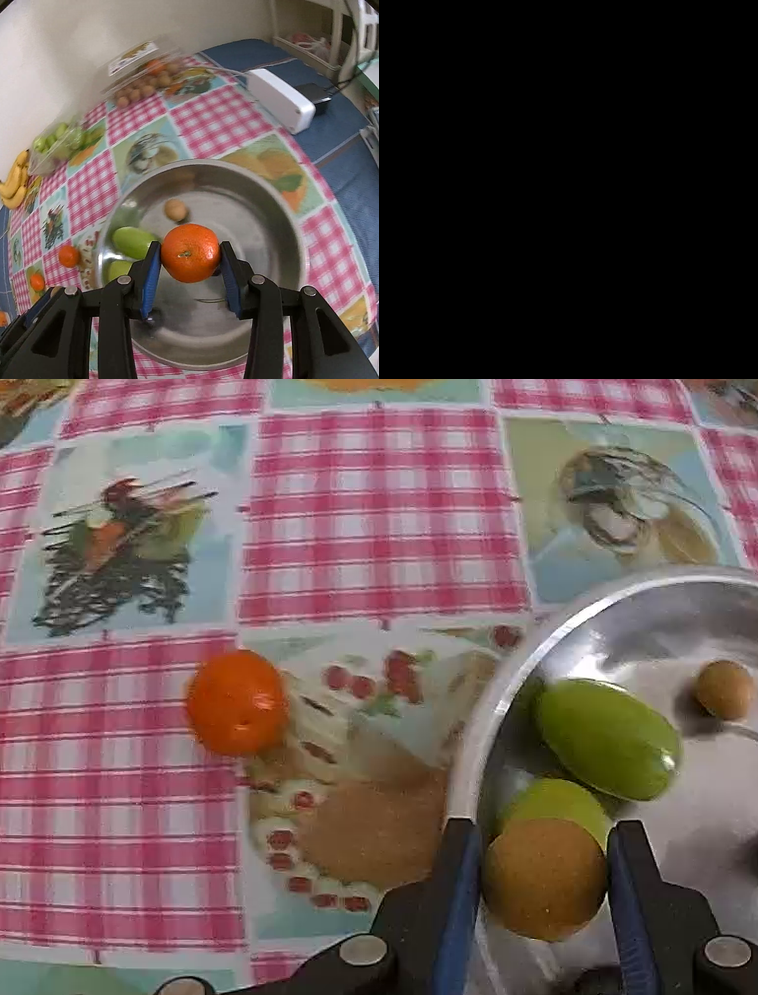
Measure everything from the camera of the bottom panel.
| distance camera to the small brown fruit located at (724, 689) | 20.7 cm |
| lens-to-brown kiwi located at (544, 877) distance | 10.6 cm |
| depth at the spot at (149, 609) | 24.5 cm |
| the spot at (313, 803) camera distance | 21.4 cm |
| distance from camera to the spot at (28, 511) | 26.8 cm |
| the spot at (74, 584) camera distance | 25.1 cm |
